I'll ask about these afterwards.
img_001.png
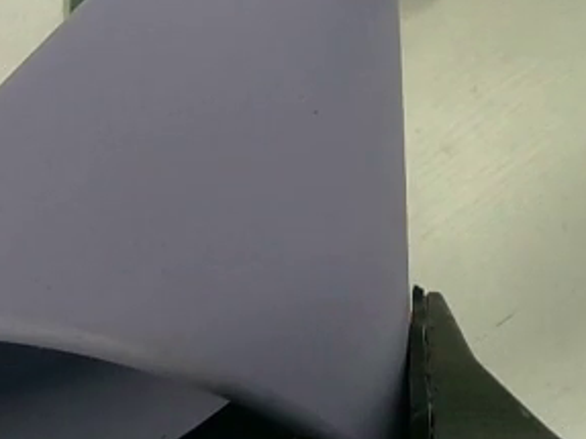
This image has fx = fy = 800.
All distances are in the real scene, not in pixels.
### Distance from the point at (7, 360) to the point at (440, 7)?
Just about 31.1cm.

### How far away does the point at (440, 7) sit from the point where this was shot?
Around 39.4cm.

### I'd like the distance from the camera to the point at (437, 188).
I'd say 38.6cm.

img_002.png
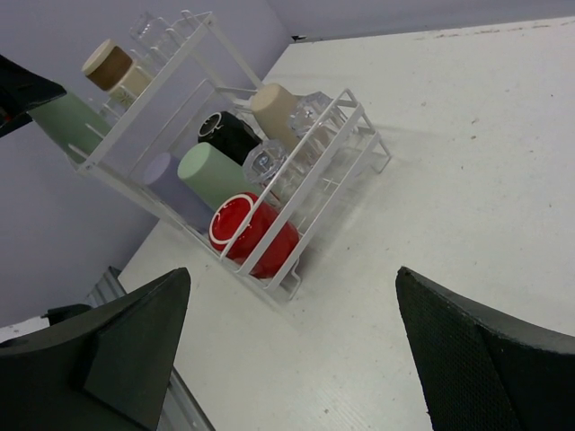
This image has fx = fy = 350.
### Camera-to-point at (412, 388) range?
The depth is 34.5cm.

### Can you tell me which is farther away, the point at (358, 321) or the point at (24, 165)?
the point at (24, 165)

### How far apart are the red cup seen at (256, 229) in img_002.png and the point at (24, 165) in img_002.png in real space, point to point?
They're about 53.4cm apart.

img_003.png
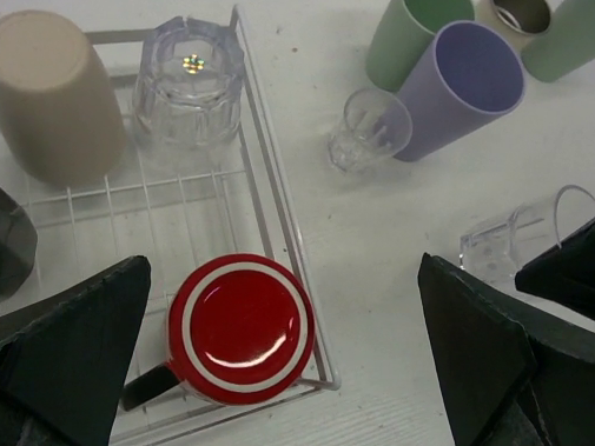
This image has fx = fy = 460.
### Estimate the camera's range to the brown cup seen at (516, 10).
Estimated at 49.7cm.

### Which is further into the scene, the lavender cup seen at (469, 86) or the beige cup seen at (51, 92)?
The lavender cup.

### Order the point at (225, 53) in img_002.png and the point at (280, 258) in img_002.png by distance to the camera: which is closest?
The point at (280, 258) in img_002.png is closer.

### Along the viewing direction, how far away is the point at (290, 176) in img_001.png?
11.0cm.

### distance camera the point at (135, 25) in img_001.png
I'd say 12.6cm.

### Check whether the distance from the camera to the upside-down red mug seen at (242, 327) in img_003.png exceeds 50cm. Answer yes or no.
No.

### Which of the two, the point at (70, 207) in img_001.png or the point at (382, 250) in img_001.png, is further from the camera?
The point at (382, 250) in img_001.png, it's more distant.

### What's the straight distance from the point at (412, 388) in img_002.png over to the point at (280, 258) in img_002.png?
20.5cm

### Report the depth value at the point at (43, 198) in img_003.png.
Roughly 36.3cm from the viewpoint.

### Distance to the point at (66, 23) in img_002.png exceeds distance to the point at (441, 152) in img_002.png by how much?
The point at (66, 23) in img_002.png sits 16.3cm further back.

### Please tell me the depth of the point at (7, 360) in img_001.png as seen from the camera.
Roughly 13.8cm from the viewpoint.

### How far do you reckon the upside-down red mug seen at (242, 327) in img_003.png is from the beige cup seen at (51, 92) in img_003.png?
They're about 15.9cm apart.

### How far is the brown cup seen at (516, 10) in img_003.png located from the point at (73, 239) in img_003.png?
50.6cm or so.

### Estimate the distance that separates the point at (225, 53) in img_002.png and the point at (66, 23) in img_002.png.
Just about 32.5cm.

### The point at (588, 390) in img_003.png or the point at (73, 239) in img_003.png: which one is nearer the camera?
Closer: the point at (588, 390) in img_003.png

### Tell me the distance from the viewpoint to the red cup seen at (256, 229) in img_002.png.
Maybe 41.1cm.

